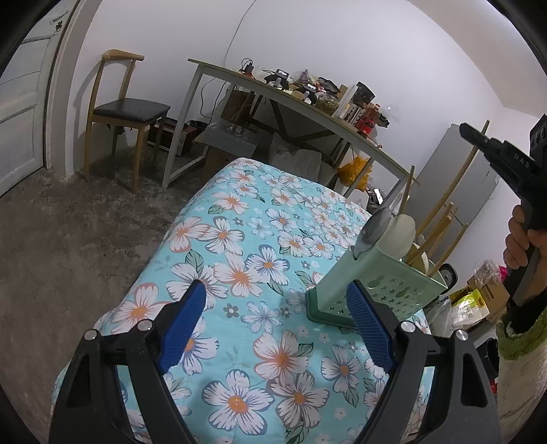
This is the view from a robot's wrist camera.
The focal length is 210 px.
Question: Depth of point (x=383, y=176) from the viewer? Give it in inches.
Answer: 80.1 inches

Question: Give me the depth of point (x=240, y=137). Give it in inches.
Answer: 41.6 inches

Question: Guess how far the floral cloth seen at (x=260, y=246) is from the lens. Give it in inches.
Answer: 13.1 inches

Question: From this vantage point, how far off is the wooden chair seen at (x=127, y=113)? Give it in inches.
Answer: 26.8 inches

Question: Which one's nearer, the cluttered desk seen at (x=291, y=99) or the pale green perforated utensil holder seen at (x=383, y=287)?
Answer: The pale green perforated utensil holder

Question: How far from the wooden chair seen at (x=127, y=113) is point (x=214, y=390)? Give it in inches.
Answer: 42.2 inches

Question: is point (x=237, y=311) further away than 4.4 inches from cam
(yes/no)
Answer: Yes

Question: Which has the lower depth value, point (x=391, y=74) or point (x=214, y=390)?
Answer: Point (x=214, y=390)

